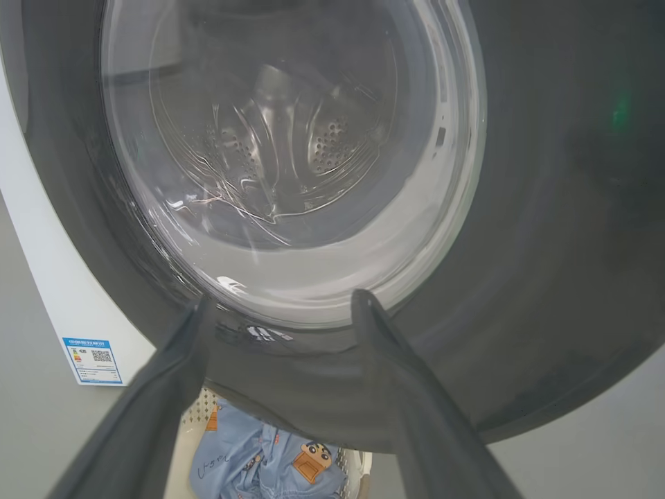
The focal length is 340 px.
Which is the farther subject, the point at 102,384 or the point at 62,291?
the point at 102,384

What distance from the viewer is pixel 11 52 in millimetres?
221

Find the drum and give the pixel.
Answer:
(279, 139)

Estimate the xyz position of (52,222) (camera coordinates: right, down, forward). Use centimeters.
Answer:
(-29.8, -2.9, 32.7)

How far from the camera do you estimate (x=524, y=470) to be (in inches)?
21.57

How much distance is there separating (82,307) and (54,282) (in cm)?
4.6

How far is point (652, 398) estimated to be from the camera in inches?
28.58

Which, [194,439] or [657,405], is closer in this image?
[194,439]

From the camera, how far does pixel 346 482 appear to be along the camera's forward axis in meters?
0.40

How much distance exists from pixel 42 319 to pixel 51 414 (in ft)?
0.72

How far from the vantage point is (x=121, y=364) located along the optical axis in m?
0.47

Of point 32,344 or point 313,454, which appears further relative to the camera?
point 32,344

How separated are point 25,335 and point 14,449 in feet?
0.74

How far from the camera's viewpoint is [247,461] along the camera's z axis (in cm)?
39.2

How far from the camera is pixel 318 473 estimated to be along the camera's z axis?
380 mm

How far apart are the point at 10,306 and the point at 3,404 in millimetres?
243

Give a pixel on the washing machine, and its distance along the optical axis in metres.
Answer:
(51,263), 0.356 metres

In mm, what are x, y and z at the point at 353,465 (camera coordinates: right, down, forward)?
(23, 249, 398)

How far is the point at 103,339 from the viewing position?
43.4 centimetres
